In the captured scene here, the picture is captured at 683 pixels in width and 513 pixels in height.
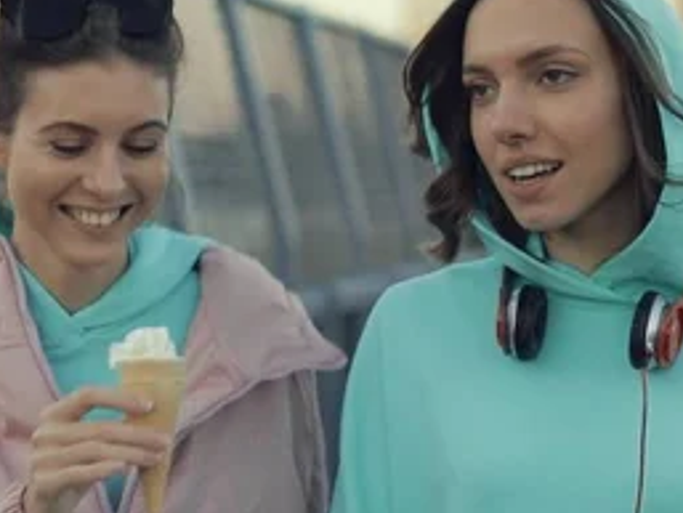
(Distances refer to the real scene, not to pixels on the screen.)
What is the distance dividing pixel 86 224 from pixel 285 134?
22.4 ft

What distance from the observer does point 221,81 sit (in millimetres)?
8512

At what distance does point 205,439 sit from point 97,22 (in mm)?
535

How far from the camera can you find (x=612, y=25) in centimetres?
251

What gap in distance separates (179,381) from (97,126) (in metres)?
0.48

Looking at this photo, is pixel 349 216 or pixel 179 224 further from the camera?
pixel 349 216

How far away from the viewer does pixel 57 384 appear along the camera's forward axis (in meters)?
2.60

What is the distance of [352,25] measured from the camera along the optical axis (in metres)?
12.2

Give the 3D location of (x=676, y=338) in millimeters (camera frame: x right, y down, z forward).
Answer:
(385, 95, 2437)

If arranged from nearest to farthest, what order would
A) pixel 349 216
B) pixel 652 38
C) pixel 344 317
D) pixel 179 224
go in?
pixel 652 38 < pixel 179 224 < pixel 344 317 < pixel 349 216

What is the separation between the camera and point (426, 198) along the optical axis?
2832 mm

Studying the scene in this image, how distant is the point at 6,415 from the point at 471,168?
27.5 inches

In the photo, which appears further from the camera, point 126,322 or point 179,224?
point 179,224

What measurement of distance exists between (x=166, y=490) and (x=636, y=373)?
22.8 inches

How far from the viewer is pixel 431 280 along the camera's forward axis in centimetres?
264

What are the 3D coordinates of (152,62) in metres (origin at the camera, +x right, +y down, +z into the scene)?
(-0.24, -0.24, 2.68)

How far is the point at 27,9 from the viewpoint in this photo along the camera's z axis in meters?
2.65

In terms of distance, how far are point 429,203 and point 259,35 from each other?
6591 millimetres

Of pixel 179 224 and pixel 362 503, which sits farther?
pixel 179 224

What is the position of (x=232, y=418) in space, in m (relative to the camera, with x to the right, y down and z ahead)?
(-0.14, 0.20, 2.66)

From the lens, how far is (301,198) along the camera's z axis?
955 centimetres

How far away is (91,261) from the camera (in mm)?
2657

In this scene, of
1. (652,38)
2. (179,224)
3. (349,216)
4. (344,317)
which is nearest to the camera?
(652,38)
